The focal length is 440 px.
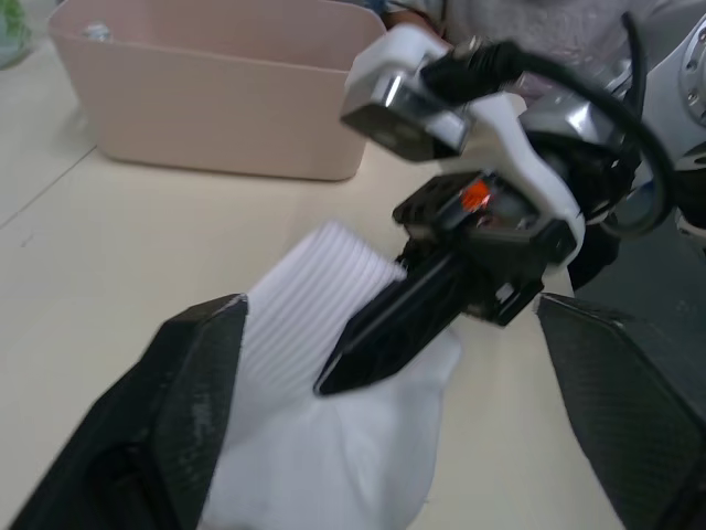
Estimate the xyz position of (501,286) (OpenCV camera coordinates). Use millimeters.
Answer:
(58, 8, 167)

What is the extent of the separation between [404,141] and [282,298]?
7.2 centimetres

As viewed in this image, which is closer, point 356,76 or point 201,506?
point 201,506

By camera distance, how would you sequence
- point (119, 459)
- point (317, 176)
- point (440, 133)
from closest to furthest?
point (119, 459), point (440, 133), point (317, 176)

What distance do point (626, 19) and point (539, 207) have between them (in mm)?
104

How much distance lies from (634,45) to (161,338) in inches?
8.23

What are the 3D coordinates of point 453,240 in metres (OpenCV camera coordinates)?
(0.038, -0.009, 0.160)

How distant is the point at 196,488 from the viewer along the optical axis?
0.07 metres

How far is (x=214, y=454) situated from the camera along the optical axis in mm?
74

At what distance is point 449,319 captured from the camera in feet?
0.54

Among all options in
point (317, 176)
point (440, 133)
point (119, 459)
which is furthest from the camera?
point (317, 176)

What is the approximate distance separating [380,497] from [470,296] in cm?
7.7

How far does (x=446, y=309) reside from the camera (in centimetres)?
16.2

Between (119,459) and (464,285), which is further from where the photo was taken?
(464,285)

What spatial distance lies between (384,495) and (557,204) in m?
0.12

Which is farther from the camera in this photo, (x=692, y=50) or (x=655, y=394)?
(x=692, y=50)

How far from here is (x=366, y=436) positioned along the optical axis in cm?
15.0

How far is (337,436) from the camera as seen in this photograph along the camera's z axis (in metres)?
0.15

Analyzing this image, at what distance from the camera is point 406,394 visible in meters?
0.16

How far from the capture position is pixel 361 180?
399 mm

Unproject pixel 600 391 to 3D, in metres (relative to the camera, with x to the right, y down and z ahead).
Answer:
(0.043, 0.022, 0.075)

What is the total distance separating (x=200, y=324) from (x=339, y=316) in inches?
3.25

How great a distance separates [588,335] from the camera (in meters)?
0.08
